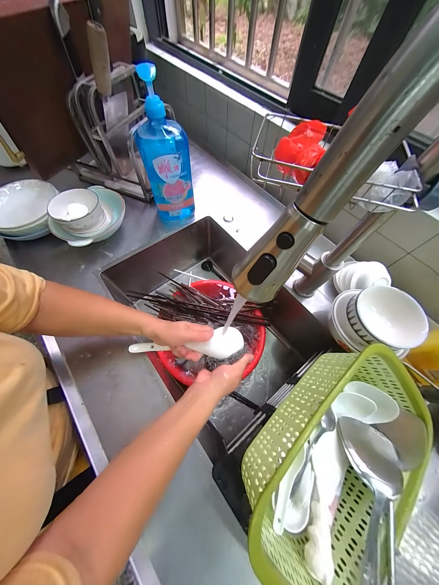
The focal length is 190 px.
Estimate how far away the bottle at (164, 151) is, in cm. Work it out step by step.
Edges: (135, 65), (186, 218)
True size ≈ 37.7 cm
Size in the image = √((186 - 135)² + (218 - 65)²) = 161 px
Distance from the camera = focal length × true size / size in the image = 190 × 37.7 / 161 = 44.5 cm
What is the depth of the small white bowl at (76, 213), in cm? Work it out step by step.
Edges: (47, 211), (104, 211)
True size ≈ 14.4 cm
Size in the image = 104 - 47 = 57 px
Distance from the camera = focal length × true size / size in the image = 190 × 14.4 / 57 = 48.0 cm
